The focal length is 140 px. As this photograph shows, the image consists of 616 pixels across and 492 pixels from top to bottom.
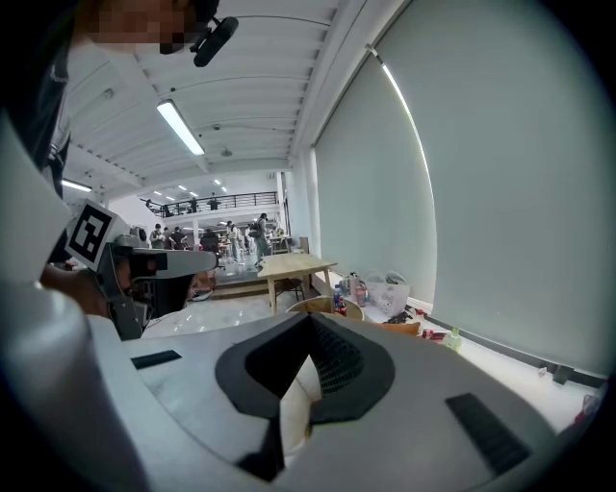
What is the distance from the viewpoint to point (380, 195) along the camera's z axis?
1048 millimetres

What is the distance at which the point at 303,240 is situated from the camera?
287.6cm

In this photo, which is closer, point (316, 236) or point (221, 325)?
point (221, 325)

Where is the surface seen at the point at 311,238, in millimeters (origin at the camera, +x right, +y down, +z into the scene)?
(54, -39, 2372)

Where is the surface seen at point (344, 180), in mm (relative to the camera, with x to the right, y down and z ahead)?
(396, -672, 1516)

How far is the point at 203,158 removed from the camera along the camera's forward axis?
2.38 m

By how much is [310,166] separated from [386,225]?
1.72 metres

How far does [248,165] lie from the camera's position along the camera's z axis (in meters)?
2.96

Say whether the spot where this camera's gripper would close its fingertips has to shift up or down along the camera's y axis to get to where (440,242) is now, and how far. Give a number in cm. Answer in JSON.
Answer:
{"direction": "up", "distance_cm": 4.5}

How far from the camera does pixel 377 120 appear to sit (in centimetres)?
87.8

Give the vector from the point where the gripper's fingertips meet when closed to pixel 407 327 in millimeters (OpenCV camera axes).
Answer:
(434, 318, 397)

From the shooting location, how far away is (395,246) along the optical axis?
988mm

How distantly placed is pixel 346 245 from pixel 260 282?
213.4cm

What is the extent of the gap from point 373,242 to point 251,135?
2586mm

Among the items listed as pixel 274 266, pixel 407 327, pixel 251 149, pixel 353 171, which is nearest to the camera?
pixel 407 327

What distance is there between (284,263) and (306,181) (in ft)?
4.51

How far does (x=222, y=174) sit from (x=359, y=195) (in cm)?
309.7

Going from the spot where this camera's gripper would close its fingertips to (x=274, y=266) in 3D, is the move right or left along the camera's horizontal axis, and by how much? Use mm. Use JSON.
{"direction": "left", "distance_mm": 363}

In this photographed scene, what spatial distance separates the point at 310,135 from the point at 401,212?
1.90 meters

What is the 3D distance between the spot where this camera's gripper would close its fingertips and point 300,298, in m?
2.36

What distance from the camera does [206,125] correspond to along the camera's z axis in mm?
1580

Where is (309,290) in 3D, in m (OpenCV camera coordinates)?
(0.025, 0.919, 2.623)

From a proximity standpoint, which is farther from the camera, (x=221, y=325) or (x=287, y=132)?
(x=287, y=132)

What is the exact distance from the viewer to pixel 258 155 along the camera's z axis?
2.84 meters

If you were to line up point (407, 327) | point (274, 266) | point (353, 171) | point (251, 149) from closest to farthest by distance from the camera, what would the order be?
point (407, 327) → point (353, 171) → point (274, 266) → point (251, 149)

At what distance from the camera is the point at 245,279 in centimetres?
304.7
